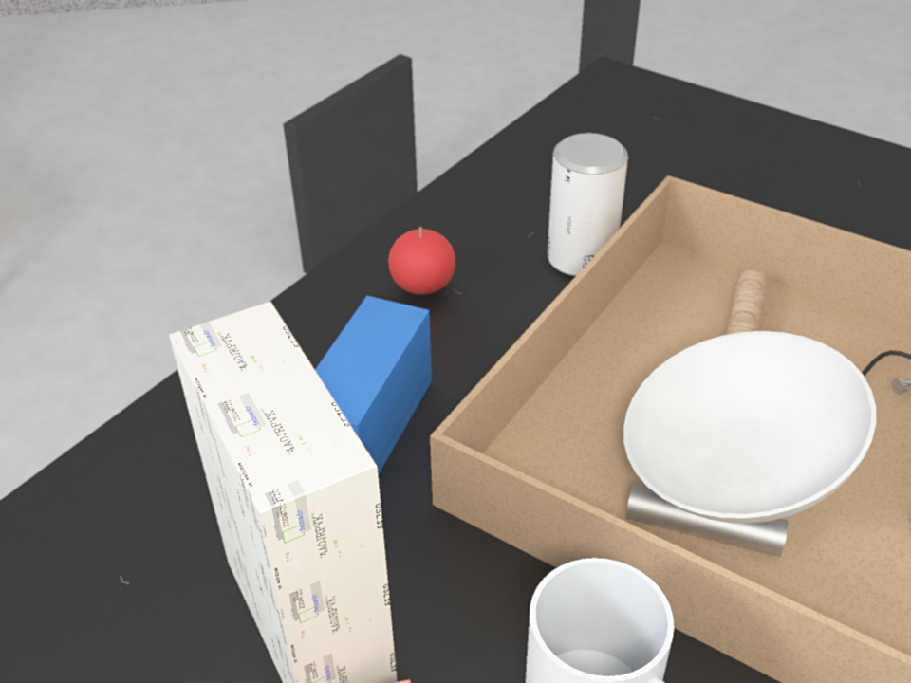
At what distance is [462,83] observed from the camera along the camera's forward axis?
10.508 ft

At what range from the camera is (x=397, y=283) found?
0.944 meters

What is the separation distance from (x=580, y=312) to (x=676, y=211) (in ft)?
0.577

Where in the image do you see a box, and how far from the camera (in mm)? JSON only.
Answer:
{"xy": [290, 498], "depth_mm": 495}

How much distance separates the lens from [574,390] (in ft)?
2.809

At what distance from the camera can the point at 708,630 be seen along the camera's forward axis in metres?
0.669

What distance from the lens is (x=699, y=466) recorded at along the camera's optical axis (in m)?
0.754

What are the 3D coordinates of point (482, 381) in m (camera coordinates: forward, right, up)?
(0.761, 0.020, -0.030)

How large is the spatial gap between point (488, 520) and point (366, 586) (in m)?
0.187

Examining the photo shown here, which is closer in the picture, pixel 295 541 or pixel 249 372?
pixel 295 541

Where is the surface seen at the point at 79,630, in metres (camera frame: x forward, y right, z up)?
(0.692, -0.254, -0.195)

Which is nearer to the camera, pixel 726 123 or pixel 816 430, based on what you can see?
pixel 816 430

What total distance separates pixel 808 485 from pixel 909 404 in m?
0.189

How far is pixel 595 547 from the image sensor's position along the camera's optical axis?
68.7 centimetres

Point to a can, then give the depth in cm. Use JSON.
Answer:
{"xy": [585, 199], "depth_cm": 91.3}

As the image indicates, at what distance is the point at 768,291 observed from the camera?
3.121 ft

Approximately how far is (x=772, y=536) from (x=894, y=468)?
14.5 centimetres

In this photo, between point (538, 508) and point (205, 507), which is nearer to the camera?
point (538, 508)

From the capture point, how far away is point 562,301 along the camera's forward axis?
832mm
